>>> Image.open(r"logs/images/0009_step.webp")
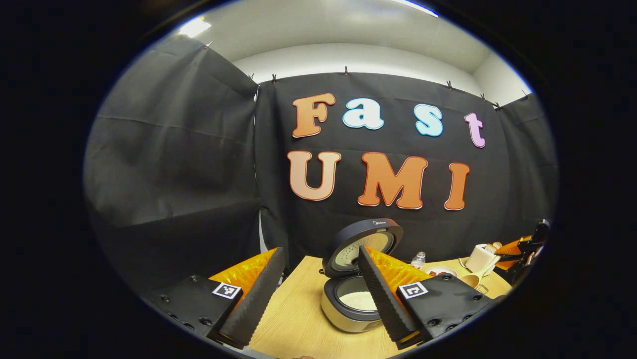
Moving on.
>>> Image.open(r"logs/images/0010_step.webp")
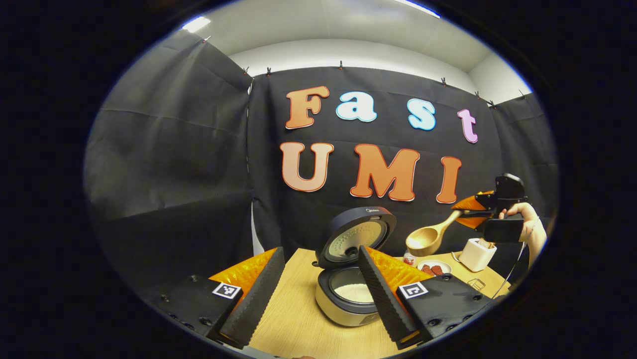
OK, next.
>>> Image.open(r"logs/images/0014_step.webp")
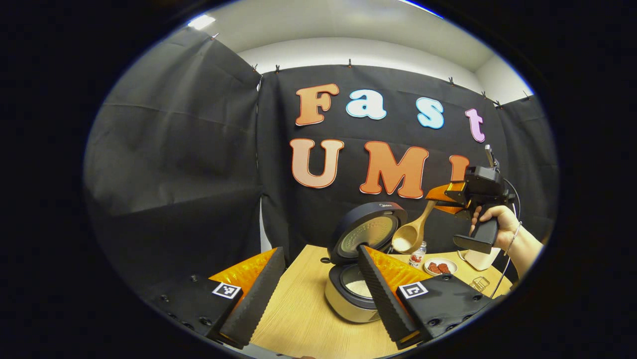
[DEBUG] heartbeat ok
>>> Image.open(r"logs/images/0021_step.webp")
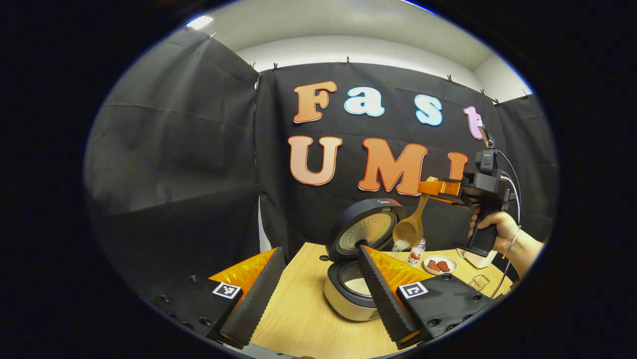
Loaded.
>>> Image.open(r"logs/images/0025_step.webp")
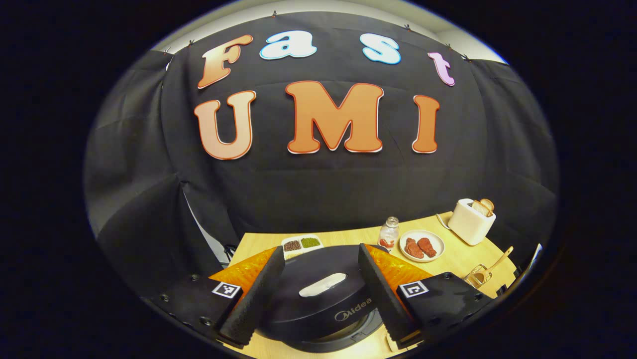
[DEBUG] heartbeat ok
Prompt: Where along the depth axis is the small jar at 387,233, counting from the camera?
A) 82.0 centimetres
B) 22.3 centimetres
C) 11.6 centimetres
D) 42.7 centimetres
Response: D

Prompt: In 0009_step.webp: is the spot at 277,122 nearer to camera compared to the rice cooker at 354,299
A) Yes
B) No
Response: B

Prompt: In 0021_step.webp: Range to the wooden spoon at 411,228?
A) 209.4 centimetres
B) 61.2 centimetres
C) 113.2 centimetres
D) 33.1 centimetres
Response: D

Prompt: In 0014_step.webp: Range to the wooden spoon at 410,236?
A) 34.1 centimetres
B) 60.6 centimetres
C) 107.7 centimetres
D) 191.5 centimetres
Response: A

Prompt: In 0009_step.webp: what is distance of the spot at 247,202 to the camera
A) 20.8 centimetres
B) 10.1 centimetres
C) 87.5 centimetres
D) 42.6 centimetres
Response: C

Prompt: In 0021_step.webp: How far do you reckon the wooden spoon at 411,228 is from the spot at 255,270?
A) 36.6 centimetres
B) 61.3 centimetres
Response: A

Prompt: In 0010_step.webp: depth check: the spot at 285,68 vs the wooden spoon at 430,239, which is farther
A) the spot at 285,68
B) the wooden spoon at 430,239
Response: A

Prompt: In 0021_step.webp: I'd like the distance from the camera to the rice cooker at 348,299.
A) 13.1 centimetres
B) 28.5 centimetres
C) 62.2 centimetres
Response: B

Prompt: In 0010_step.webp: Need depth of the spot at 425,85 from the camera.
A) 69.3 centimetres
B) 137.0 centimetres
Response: A

